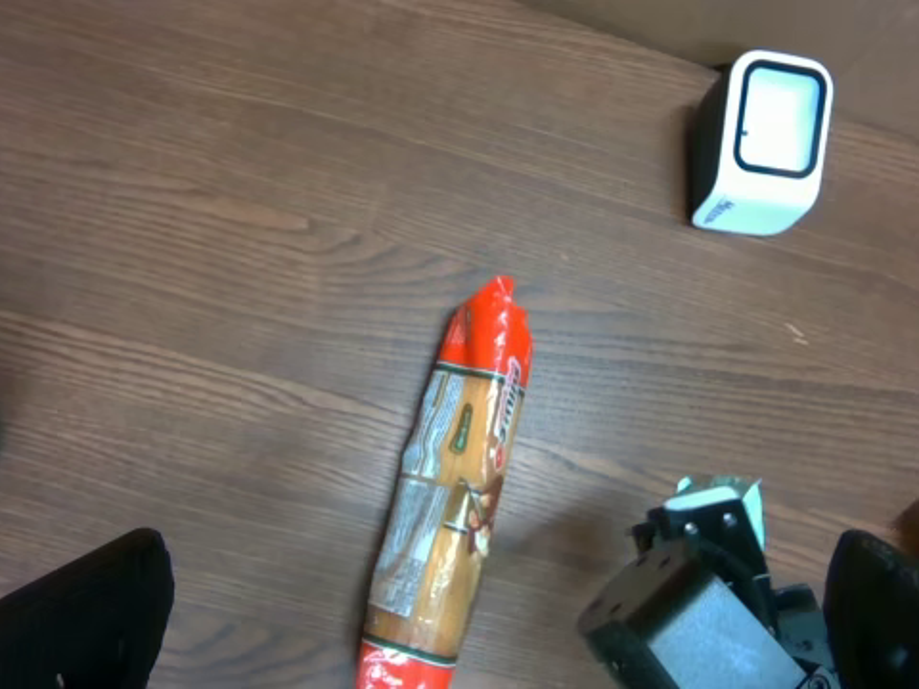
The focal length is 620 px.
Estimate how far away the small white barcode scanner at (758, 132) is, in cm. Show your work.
Physical size ≈ 13.8 cm
Edge pixels: (744, 232), (770, 53)
Size in pixels = √((770 - 744)² + (232 - 53)²) = 181 px
Distance = focal length · physical size / size in pixels = 620 · 13.8 / 181 = 47.3 cm
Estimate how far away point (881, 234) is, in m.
0.568
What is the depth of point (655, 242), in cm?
52.0
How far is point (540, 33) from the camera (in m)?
0.544
